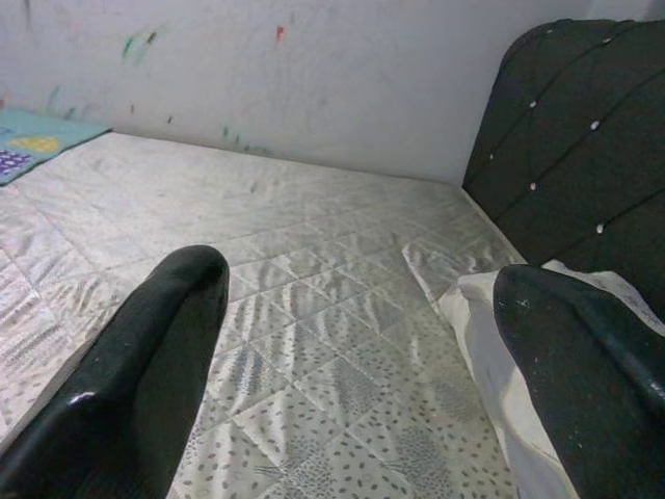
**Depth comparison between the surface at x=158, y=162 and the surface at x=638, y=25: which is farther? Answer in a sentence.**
Looking at the surface at x=158, y=162 and the surface at x=638, y=25, the one further back is the surface at x=158, y=162.

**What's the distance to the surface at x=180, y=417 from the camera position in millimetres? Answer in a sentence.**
The surface at x=180, y=417 has a depth from the camera of 76 millimeters.

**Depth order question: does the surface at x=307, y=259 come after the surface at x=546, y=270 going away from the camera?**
yes

